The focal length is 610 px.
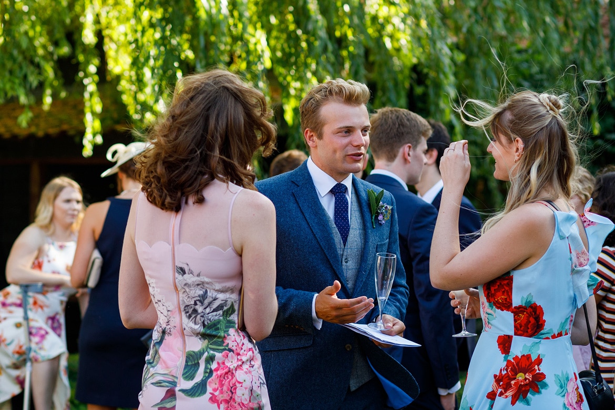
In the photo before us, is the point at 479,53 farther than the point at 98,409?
Yes

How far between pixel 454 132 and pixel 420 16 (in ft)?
4.40

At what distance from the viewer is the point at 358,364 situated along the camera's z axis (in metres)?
2.81

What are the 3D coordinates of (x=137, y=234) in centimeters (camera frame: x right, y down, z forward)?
(-60, 10, 215)

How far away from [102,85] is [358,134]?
5.90 m

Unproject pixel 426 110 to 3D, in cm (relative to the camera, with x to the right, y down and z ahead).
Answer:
(173, -138, 895)

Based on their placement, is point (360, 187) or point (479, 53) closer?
point (360, 187)

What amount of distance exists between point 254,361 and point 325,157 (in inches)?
47.0

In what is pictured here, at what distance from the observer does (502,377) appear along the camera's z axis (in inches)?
90.4

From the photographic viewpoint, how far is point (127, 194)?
4547 mm

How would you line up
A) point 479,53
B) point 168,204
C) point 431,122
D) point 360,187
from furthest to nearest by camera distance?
point 479,53 > point 431,122 > point 360,187 > point 168,204

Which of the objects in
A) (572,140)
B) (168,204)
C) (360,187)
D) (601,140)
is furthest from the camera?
(601,140)

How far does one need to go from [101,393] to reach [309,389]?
7.78 feet

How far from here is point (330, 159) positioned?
296 cm

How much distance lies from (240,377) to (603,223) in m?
1.70

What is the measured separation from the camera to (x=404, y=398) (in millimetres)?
2816

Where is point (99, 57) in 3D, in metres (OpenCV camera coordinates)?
(-2.74, -1.95, 8.10)

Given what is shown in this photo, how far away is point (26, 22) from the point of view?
19.8 feet

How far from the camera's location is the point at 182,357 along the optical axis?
6.76ft

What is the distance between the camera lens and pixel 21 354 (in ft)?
17.4

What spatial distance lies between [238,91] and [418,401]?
2351 mm

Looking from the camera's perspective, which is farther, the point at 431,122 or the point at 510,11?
the point at 510,11

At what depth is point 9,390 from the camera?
534 centimetres
